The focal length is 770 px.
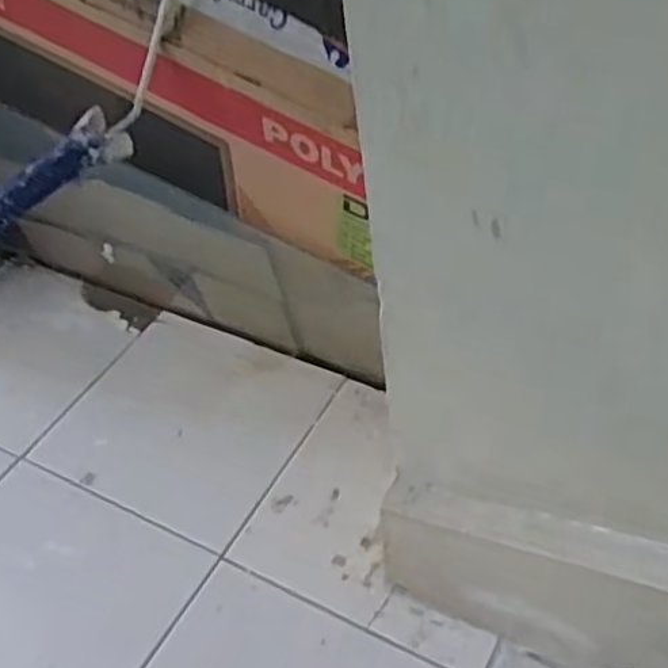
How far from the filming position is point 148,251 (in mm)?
1053

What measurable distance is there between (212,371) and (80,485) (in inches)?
9.07

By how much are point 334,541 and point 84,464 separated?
0.342 meters

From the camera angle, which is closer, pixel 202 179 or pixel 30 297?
pixel 202 179

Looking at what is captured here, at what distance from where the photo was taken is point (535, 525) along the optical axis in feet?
2.038

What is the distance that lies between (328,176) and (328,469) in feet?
1.132

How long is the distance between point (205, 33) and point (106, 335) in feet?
1.797

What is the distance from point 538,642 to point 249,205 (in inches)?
20.95

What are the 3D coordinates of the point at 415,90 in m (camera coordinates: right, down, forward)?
(0.042, -0.126, 0.400)

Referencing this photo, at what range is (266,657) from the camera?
2.473ft

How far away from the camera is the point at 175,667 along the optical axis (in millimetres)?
748

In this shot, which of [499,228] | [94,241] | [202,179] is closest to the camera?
[499,228]

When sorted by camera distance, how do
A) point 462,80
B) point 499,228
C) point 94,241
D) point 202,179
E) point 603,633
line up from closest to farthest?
point 462,80, point 499,228, point 603,633, point 202,179, point 94,241

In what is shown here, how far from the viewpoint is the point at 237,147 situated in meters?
0.782

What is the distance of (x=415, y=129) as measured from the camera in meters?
0.415

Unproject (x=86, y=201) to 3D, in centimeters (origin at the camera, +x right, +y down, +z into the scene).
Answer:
(-32.0, -17.1, 103.2)

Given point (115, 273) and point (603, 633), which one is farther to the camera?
point (115, 273)

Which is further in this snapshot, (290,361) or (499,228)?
(290,361)

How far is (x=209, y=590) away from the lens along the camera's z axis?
0.807m

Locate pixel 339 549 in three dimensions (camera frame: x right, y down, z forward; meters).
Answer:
(0.006, 0.230, 0.814)

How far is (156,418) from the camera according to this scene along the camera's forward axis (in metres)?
1.020

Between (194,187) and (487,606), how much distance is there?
60.2cm

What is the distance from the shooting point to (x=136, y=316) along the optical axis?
3.809ft
